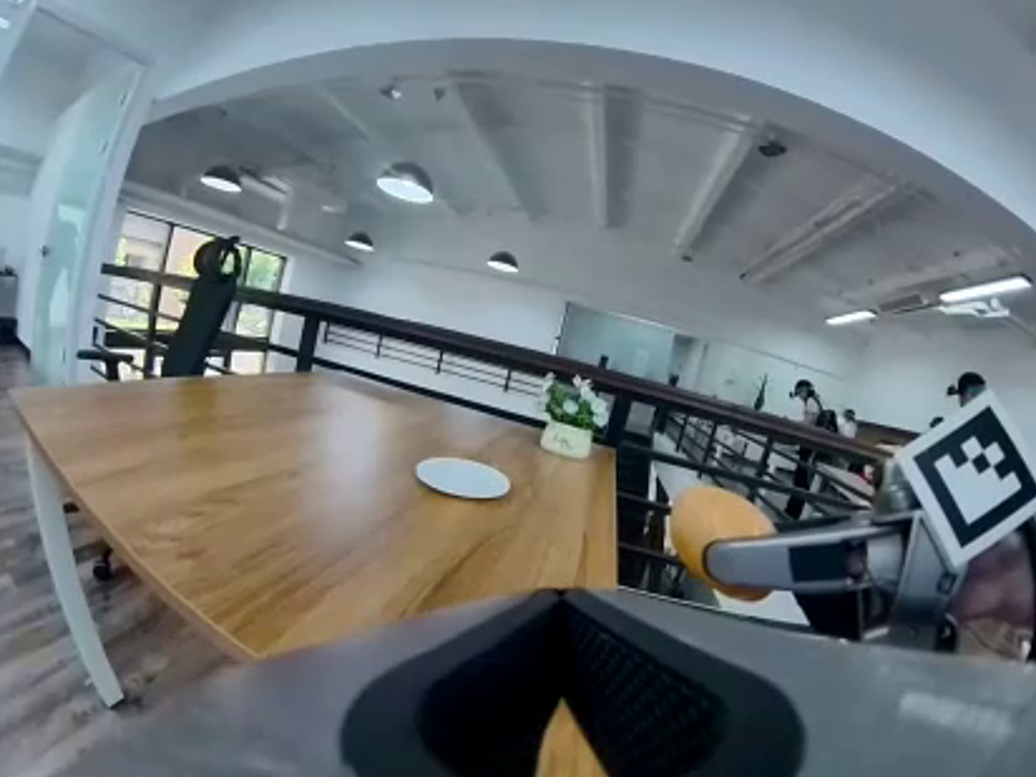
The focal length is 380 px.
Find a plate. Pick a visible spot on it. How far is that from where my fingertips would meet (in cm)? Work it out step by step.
Where the fingertips would meet: pixel (569, 567), depth ~ 11.0 cm
Plate: pixel (463, 479), depth ~ 59.7 cm
Ahead = object depth - fingertip depth = 59.7 - 11.0 = 48.7 cm
Right of the fingertips ~ -13.6 cm
Down from the fingertips ~ 8.5 cm
Total distance = sqrt(ahead**2 + right**2 + down**2) = sqrt(48.7**2 + (-13.6)**2 + 8.5**2) = 51.3 cm
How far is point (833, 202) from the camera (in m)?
3.09
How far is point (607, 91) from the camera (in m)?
2.80
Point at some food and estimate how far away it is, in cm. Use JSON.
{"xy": [710, 531], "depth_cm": 22.1}
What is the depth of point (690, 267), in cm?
511.9
